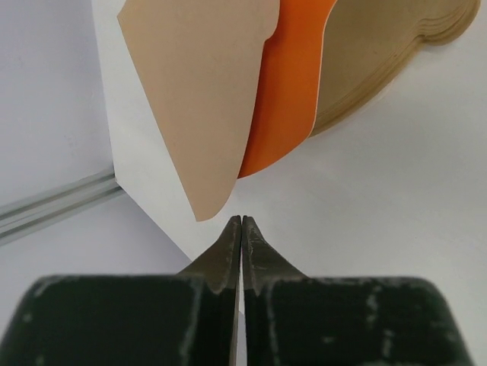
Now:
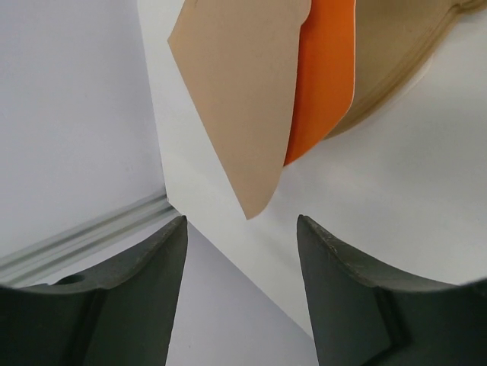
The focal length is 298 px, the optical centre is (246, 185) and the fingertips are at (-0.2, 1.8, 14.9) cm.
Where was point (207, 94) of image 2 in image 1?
[160, 87]
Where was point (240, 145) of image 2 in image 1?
[193, 149]
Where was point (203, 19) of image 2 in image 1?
[158, 3]
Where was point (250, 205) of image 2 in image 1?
[201, 210]
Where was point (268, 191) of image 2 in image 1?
[221, 200]
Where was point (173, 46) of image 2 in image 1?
[123, 25]
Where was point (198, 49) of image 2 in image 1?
[152, 35]
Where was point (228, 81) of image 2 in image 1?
[183, 78]
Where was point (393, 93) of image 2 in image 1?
[353, 110]
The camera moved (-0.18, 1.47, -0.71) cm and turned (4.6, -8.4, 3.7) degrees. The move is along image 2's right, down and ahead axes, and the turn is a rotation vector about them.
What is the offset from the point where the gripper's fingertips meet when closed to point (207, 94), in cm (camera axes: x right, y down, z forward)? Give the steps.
Match in image 1: (160, 87)
Lens distortion: small
With the camera's turn undone = (160, 87) rotated by (-4.6, 8.4, -3.7) degrees = (202, 120)
Disparity in y = 120 − 94 = 26 px
Pixels from centre = 120 − 185 = -65 px
Depth = (focal length × move down − pixels from centre × move ahead) / disparity = (298 × 1.47 − (-65) × (-0.71)) / 26 = (438.06 − 46.15) / 26 = 391.91 / 26 = 15.1 cm
Right of the camera = (x − centre x) × depth / focal length = (207 − 246) × 15.1 / 298 = -2.0 cm
Down from the camera = (y − centre y) × depth / focal length = (94 − 185) × 15.1 / 298 = -4.6 cm
Offset = (right, down, depth) − fingertips = (-2.0, -4.6, 15.1) − (-0.2, 1.8, 14.9) = (-1.8, -6.4, 0.2) cm
Is that point where the fingertips would close? no
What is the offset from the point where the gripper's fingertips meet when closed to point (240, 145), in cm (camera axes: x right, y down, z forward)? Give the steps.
Match in image 1: (193, 149)
Lens distortion: small
With the camera's turn undone = (193, 149) rotated by (-4.6, 8.4, -3.7) degrees = (236, 176)
Disparity in y = 176 − 145 = 31 px
Pixels from centre = 176 − 185 = -9 px
Depth = (focal length × move down − pixels from centre × move ahead) / disparity = (298 × 1.47 − (-9) × (-0.71)) / 31 = (438.06 − 6.39) / 31 = 431.67 / 31 = 13.9 cm
Right of the camera = (x − centre x) × depth / focal length = (240 − 246) × 13.9 / 298 = -0.3 cm
Down from the camera = (y − centre y) × depth / focal length = (145 − 185) × 13.9 / 298 = -1.9 cm
Offset = (right, down, depth) − fingertips = (-0.3, -1.9, 13.9) − (-0.2, 1.8, 14.9) = (-0.1, -3.7, -1.0) cm
Is that point where the fingertips would close? no
